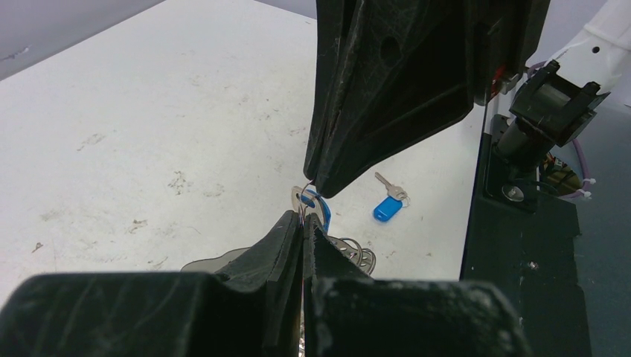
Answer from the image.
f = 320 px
Q1. For this image, determine the depth of pixel <158, 55>. I need it in metres. Round it. Leave out the unit.
A1. 0.57

Q2. From this vantage point, how far off is pixel <370, 232>, in metres? Round it. Leave out the unit.
A2. 0.39

Q3. What's the z-distance of pixel <615, 270> from the camera, in metres? Round it. Leave out the unit.
A3. 0.39

Q4. Which one is less deep in the scene, pixel <585, 242> or pixel <579, 140>?
A4. pixel <585, 242>

Q5. Tell me the distance between the camera and pixel <485, 48>. I need it in metres. Round it. Leave out the unit.
A5. 0.11

Q6. how far away is pixel <615, 270> from pixel <286, 155>
I need it in metres. Round it. Leave out the unit.
A6. 0.44

Q7. camera to pixel <286, 155> distance pls
I need it in metres. Round it. Leave out the unit.
A7. 0.45

Q8. how far pixel <158, 55> from pixel <370, 232>
I need it in metres. Round it. Leave out the unit.
A8. 0.48

